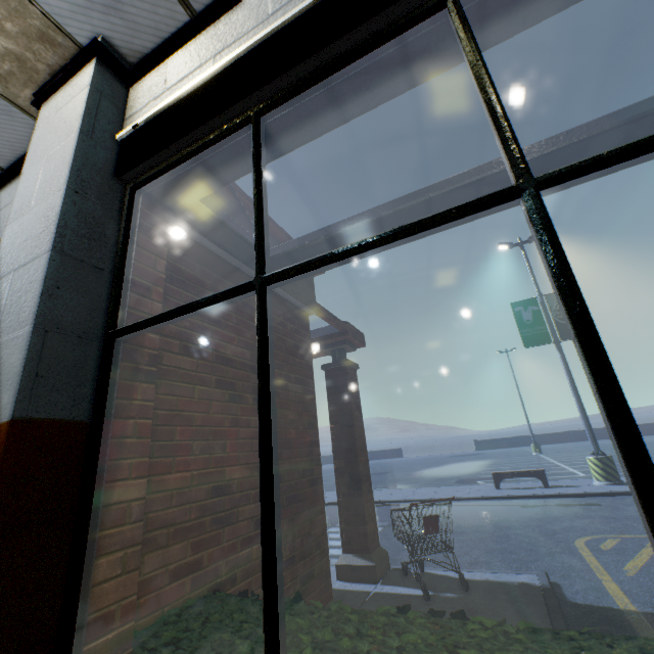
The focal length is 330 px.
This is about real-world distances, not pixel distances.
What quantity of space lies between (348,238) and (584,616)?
16.7 feet

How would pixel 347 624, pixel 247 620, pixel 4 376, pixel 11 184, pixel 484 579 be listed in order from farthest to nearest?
pixel 484 579, pixel 11 184, pixel 247 620, pixel 347 624, pixel 4 376

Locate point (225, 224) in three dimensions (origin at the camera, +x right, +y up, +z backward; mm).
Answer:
(-878, 886, -2822)

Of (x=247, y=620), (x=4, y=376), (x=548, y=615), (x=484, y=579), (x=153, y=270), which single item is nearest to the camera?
(x=4, y=376)

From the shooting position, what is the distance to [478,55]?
4.29ft

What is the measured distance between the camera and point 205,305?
1.63 meters

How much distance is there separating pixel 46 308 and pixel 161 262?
2.85ft

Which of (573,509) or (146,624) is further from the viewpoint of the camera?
(573,509)

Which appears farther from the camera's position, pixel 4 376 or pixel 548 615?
pixel 548 615

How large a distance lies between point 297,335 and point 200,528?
2.63m

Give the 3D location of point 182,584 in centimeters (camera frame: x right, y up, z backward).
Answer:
(-99, -176, -224)

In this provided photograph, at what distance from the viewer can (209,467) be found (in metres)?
2.69

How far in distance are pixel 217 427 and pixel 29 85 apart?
10.6 ft

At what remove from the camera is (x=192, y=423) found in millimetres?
2637

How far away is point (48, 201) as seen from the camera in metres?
1.98

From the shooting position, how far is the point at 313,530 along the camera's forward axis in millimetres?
3803

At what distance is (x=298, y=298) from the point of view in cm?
471

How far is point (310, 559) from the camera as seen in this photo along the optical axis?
362 cm

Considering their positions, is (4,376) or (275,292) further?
(275,292)

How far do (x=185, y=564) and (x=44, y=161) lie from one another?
2932 mm

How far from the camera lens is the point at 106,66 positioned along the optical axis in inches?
94.8

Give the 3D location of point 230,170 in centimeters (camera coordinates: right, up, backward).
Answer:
(-67, 109, -228)

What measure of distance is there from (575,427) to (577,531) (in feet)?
257
